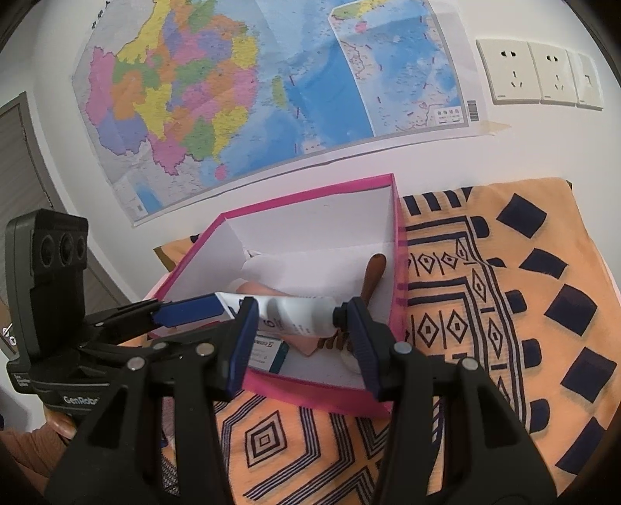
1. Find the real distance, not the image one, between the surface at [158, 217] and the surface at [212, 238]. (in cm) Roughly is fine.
I get 33 cm.
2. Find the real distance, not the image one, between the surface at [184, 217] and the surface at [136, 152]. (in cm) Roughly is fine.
I get 22 cm.
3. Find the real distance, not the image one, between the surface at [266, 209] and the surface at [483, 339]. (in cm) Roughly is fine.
I get 33 cm.
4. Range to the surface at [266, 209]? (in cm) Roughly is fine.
Somewhere near 36 cm.
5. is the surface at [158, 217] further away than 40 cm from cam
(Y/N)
Y
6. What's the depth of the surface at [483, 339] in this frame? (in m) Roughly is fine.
About 0.17 m.
